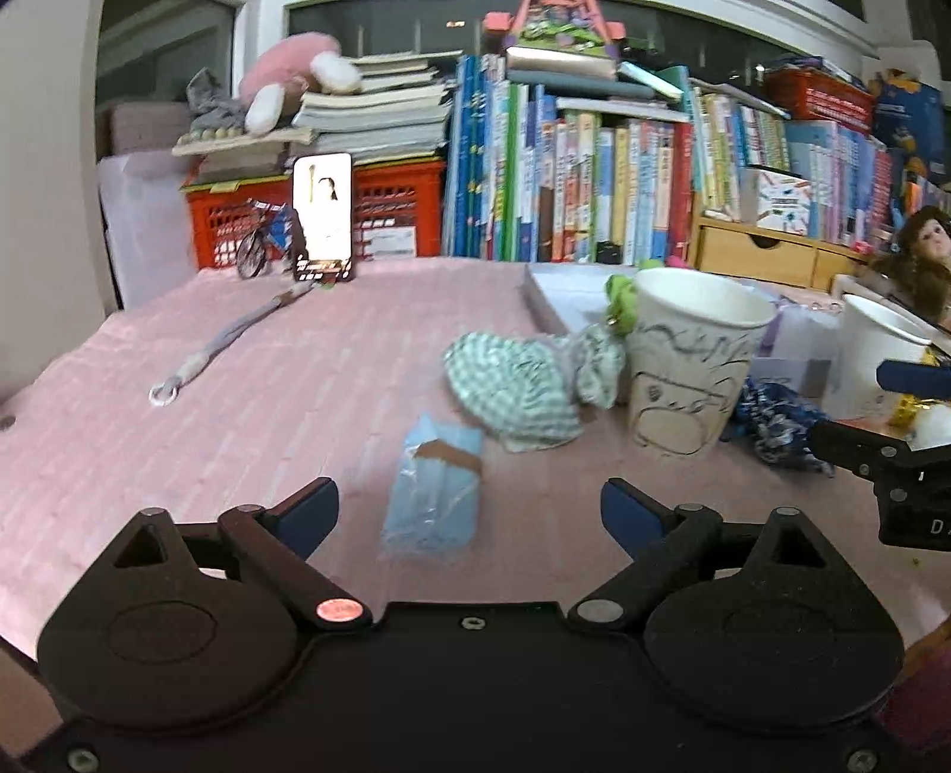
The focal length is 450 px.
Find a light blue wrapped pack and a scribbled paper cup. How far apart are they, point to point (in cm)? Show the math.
Light blue wrapped pack: pixel (433, 491), depth ≈ 18.6 cm
Scribbled paper cup: pixel (690, 363), depth ≈ 18.6 cm
Gap across the image ≈ 12.9 cm
Depth gap = 18.6 - 18.6 = 0.0 cm
Total distance = √(gap across the image² + depth gap²) = √(12.9² + 0.0²) = 12.9 cm
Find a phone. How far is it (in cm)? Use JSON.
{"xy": [323, 217], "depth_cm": 49.8}
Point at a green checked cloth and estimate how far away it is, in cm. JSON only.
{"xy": [523, 387], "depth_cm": 21.0}
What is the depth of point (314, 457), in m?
0.22
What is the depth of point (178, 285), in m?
0.53
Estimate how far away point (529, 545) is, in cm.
17.4
